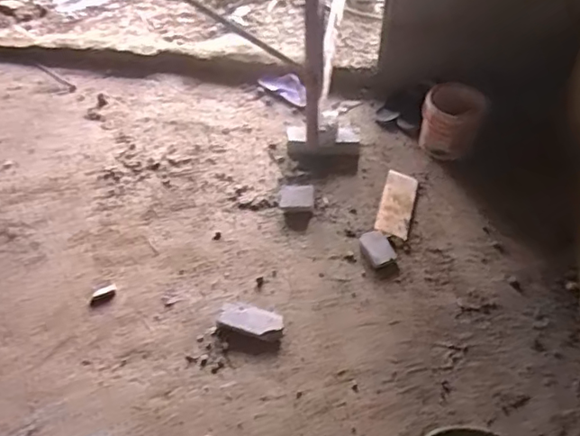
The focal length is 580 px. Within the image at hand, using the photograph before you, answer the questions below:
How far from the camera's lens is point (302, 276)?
1.62 meters

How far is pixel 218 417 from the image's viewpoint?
137.6 cm

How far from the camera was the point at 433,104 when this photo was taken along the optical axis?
1.81m

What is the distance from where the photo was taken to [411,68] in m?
2.02

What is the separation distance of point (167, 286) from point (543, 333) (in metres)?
1.01

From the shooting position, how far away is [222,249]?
1686mm

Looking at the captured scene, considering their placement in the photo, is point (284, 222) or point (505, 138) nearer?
point (284, 222)

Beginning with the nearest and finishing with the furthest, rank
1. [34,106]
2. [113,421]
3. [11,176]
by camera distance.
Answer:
[113,421] → [11,176] → [34,106]

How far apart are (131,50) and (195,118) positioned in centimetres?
43.7

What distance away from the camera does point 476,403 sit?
1368 millimetres

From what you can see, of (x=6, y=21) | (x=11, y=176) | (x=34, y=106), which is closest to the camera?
(x=11, y=176)

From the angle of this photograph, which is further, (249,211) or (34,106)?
(34,106)

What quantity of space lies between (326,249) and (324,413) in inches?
18.85

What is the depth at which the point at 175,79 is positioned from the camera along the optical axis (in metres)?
2.13

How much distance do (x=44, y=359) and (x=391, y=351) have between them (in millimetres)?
888

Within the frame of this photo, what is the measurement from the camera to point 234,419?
137.2 centimetres

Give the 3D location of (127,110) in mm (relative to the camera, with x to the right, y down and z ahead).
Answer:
(-576, -382, 2041)

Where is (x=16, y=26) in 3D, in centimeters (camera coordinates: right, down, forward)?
(-110.3, -77.2, 232.2)

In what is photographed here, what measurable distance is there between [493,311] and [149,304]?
0.93m

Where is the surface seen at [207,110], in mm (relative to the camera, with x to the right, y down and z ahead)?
(-293, -382, 2044)

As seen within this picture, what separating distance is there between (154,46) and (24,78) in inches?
19.67

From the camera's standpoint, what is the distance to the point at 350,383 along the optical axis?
1421 millimetres

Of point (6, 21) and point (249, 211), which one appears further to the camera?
point (6, 21)
